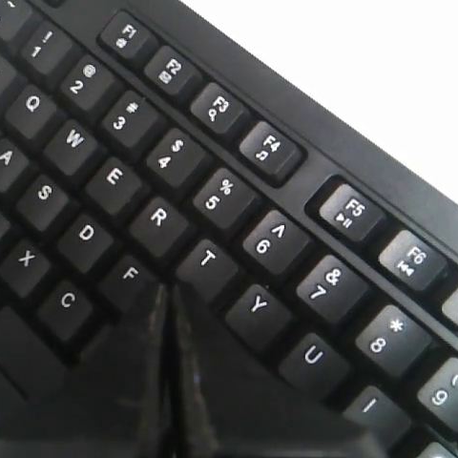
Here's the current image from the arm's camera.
| Euclidean distance to the keyboard at (81,157) from fingertips | 6.4 centimeters |
